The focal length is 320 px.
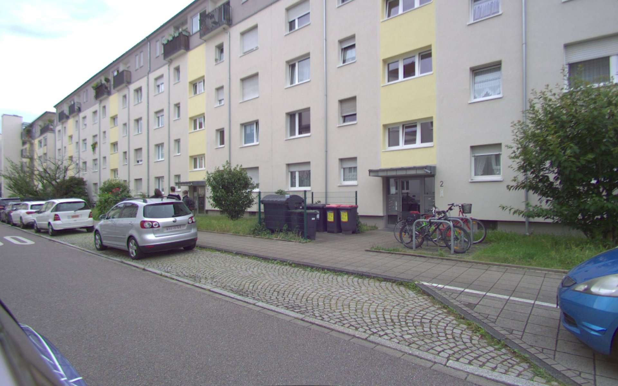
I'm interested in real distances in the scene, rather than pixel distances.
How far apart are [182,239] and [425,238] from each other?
6.47m

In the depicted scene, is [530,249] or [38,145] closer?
[530,249]

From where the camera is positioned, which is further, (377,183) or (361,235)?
(377,183)

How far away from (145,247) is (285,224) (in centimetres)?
429

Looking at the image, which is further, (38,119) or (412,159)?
(38,119)

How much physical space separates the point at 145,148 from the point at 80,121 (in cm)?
1986

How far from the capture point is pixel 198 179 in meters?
23.0

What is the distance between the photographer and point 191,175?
77.2ft

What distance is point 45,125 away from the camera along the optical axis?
5737 cm

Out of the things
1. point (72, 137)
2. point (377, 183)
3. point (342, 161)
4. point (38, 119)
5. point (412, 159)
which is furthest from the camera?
point (38, 119)

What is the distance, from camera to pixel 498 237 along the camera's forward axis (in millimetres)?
9341

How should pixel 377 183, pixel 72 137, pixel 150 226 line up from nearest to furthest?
pixel 150 226
pixel 377 183
pixel 72 137

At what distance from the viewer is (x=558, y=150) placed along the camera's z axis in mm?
6444

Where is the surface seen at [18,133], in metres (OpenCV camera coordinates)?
(-52.39, -10.41, 58.93)

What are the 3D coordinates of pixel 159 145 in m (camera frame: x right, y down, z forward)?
(-12.25, -3.80, 27.25)

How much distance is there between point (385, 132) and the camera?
13.8 meters

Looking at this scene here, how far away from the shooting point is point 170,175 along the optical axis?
1007 inches

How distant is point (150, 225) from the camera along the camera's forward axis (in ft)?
27.1

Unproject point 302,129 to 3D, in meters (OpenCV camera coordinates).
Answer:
(-0.08, -3.53, 18.58)

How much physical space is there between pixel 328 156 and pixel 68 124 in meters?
45.3

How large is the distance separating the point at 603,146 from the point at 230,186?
509 inches

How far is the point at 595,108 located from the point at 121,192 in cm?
2836

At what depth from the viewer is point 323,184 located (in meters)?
15.7
